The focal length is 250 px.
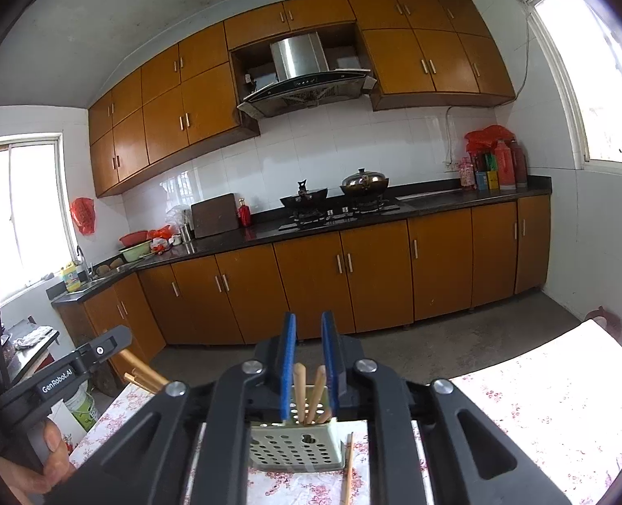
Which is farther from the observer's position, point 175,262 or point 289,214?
point 289,214

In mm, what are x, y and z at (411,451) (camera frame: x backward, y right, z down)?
(-44, 25, 49)

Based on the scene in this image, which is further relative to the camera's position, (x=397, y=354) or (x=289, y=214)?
(x=289, y=214)

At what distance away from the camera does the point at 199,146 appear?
61.03 inches

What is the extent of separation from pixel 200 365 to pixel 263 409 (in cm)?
178.0

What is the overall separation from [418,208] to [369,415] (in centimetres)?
136.2

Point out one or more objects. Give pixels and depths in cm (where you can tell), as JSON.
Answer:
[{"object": "cloth", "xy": [319, 498]}, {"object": "perforated utensil holder", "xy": [295, 446], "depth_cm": 23.0}, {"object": "floral tablecloth", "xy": [545, 432]}]

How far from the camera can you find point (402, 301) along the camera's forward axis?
1.402 m

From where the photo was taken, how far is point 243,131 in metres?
1.541

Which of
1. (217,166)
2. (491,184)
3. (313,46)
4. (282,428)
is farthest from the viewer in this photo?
(217,166)

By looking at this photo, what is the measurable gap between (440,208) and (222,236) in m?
1.463

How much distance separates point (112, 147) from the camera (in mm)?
1499

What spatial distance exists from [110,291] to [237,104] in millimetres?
1499

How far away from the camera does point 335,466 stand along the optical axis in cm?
25.1

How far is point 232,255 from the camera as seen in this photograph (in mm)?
1421

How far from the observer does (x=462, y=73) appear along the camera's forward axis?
44.31 inches

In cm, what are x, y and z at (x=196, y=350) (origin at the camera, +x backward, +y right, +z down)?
(-169.4, -89.0, 75.7)

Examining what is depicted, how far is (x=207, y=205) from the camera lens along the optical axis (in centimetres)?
188.4
